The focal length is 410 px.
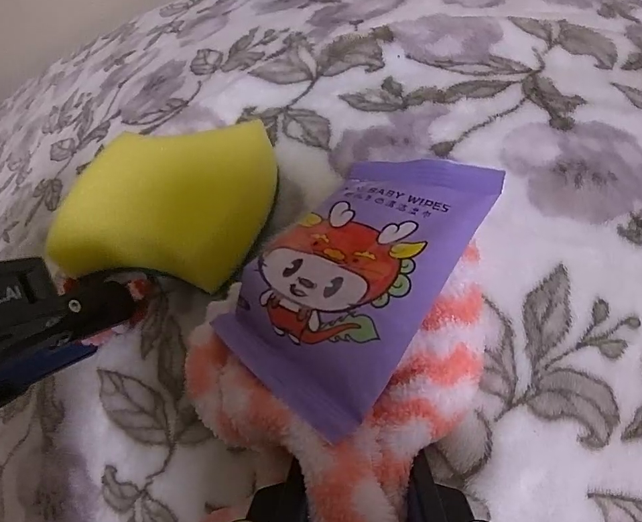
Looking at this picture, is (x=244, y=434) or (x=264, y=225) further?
(x=264, y=225)

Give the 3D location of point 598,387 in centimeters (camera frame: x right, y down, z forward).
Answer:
(8.9, 3.7, 10.5)

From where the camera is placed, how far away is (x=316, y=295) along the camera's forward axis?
0.11m

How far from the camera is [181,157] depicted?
0.16m

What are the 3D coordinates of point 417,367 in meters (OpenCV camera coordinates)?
(0.026, 0.028, 0.106)

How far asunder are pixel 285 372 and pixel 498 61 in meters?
0.19

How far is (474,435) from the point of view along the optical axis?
0.11 meters

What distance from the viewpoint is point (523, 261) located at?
13.3cm

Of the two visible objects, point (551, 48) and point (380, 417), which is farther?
point (551, 48)

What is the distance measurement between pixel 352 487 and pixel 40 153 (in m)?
0.39

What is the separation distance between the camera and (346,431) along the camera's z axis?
0.307 feet

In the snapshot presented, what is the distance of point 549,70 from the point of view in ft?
0.57

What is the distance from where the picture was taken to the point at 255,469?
12.5 cm

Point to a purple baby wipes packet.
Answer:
[361,282]

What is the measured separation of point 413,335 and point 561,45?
189mm

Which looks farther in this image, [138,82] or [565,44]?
[138,82]

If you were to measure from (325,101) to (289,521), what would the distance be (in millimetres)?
188

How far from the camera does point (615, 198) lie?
0.435ft

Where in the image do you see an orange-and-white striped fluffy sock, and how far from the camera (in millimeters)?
(348, 455), 90 millimeters
